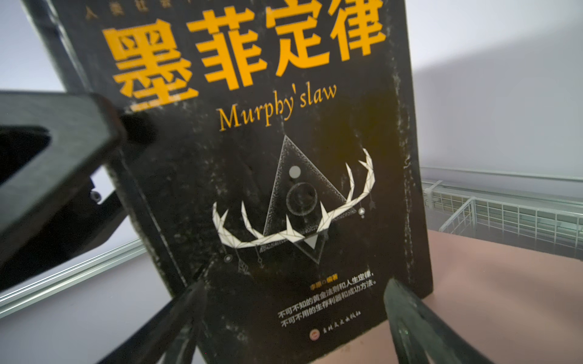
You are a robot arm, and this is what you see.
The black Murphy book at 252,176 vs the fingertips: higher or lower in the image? higher
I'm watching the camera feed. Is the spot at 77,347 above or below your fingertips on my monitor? below
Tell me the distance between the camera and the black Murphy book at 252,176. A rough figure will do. 102 millimeters
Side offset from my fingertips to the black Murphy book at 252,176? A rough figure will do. left: 19 millimeters
